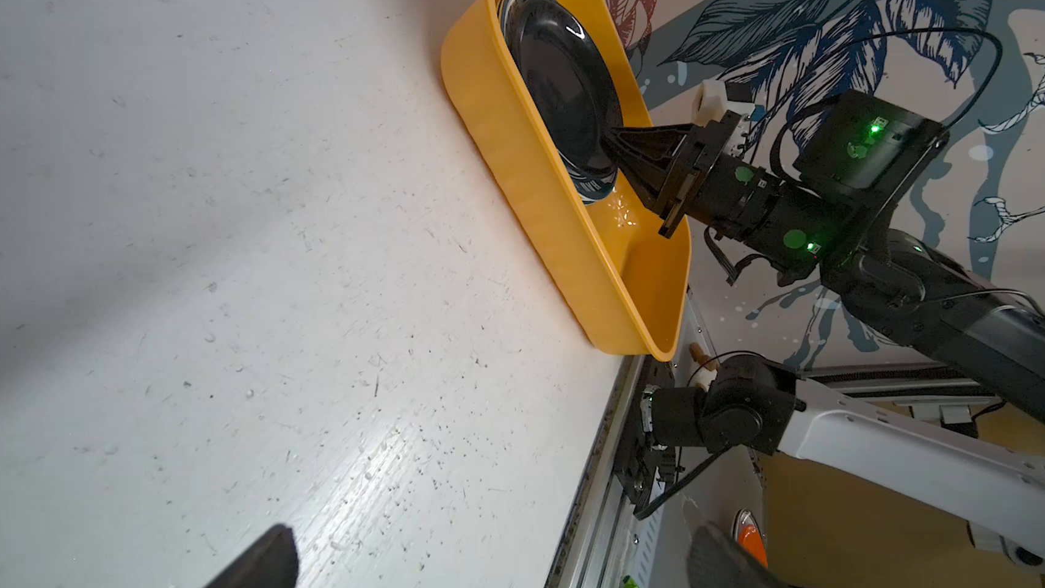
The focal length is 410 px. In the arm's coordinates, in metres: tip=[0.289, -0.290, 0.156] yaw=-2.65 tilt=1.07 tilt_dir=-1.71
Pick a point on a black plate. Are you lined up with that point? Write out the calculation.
Black plate: at (562, 81)
Spot straight below the gripper: (256, 500)
Offset right in the picture ≈ 0.191 m
Offset up in the picture ≈ 0.322 m
Picture right, in the arm's axes = (cos(yaw), sin(yaw)) = (cos(-2.65), sin(-2.65)) = (-0.882, -0.472)
Picture up, in the arm's axes = (-sin(yaw), cos(yaw)) = (0.472, -0.882)
Move = offset right · picture right + offset up · picture up = 0.191 · (-0.882, -0.472) + 0.322 · (0.472, -0.882) = (-0.016, -0.374) m
Target = tip + move = (0.289, -0.290) + (-0.016, -0.374) = (0.273, -0.664) m
Length of the move = √((-0.016)² + (-0.374)²) = 0.374 m
Lined up (within 0.02 m)? 0.374 ≥ 0.02, so no
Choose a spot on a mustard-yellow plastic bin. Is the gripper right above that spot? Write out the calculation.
Mustard-yellow plastic bin: at (542, 202)
Spot straight below the gripper: (256, 500)
Offset right in the picture ≈ 0.168 m
Offset up in the picture ≈ 0.198 m
Picture right, in the arm's axes = (cos(yaw), sin(yaw)) = (cos(-2.65), sin(-2.65)) = (-0.882, -0.472)
Picture up, in the arm's axes = (-sin(yaw), cos(yaw)) = (0.472, -0.882)
Move = offset right · picture right + offset up · picture up = 0.168 · (-0.882, -0.472) + 0.198 · (0.472, -0.882) = (-0.055, -0.254) m
Target = tip + move = (0.289, -0.290) + (-0.055, -0.254) = (0.234, -0.544) m
Length of the move = √((-0.055)² + (-0.254)²) = 0.260 m
Lined up (within 0.02 m)? 0.260 ≥ 0.02, so no
